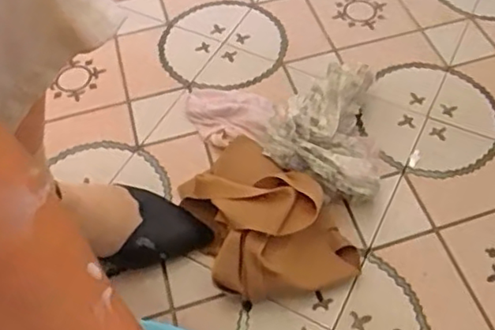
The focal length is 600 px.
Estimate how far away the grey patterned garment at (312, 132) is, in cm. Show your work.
Opposite edges: (334, 62), (334, 195)
True span ≈ 15.2 cm
Apparent span = 195 - 62 = 133 px
Depth = focal length · true span / apparent span = 600 · 15.2 / 133 = 68.6 cm
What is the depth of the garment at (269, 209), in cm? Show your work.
Opposite edges: (235, 137), (323, 289)
True span ≈ 18.5 cm
Apparent span = √((323 - 235)² + (289 - 137)²) = 176 px
Depth = focal length · true span / apparent span = 600 · 18.5 / 176 = 63.1 cm
